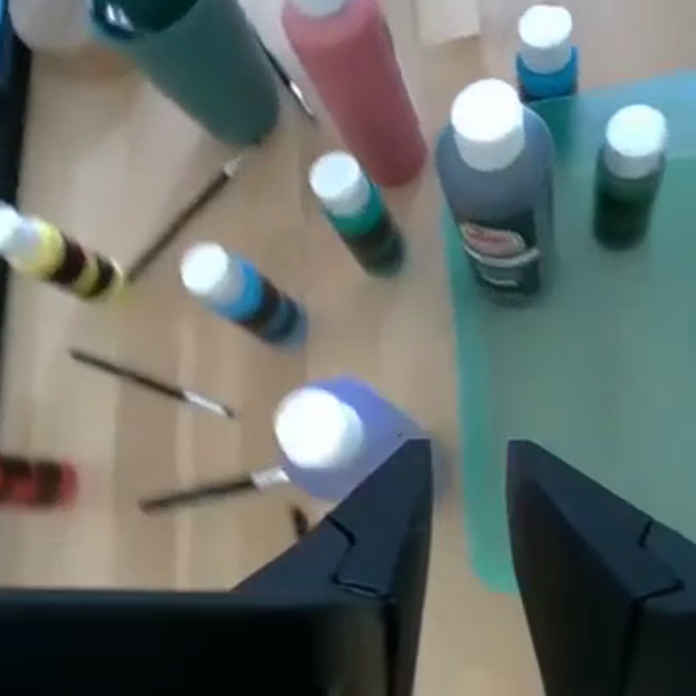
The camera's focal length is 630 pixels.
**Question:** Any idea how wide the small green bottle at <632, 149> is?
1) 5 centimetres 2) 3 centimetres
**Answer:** 2) 3 centimetres

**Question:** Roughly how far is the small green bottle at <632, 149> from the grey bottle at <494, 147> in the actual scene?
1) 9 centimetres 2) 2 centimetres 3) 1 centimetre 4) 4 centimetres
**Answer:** 1) 9 centimetres

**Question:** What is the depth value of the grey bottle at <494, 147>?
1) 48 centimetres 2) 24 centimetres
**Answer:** 2) 24 centimetres

